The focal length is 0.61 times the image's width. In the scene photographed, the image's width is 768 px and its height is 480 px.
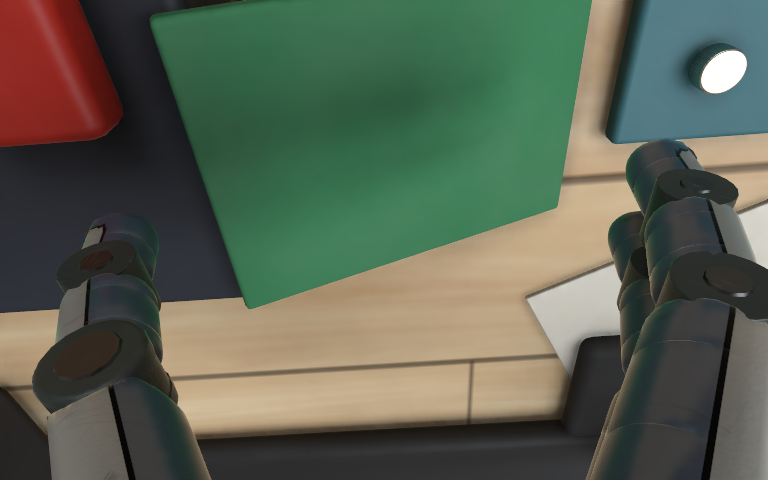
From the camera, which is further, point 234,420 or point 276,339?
point 234,420

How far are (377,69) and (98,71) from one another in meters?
0.076

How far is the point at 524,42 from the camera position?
161 mm

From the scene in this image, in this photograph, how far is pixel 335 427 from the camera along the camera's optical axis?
32.5 centimetres

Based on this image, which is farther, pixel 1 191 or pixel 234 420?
pixel 234 420

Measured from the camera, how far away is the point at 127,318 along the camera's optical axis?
8.6cm

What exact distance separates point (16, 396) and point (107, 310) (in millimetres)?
293

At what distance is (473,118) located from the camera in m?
0.169

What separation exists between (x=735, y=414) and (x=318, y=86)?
0.407 feet

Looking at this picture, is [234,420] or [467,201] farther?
[234,420]

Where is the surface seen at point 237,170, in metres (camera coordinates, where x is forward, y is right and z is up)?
(0.145, -0.044, 0.021)

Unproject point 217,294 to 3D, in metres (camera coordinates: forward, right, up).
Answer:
(0.184, -0.064, -0.021)

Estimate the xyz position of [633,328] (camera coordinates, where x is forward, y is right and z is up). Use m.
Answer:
(0.092, 0.048, -0.017)

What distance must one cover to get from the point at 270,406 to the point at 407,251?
0.178m

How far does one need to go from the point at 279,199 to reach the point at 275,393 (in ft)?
0.611

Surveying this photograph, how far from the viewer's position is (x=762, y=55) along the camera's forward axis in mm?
173

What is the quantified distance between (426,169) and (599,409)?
0.690ft

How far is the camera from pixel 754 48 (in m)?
0.171

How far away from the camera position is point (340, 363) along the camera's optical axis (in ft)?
0.938

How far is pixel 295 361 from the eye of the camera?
0.933ft

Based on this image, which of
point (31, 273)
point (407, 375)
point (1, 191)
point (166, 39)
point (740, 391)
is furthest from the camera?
point (407, 375)

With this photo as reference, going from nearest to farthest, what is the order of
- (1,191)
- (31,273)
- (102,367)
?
(102,367), (1,191), (31,273)

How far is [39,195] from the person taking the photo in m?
0.157
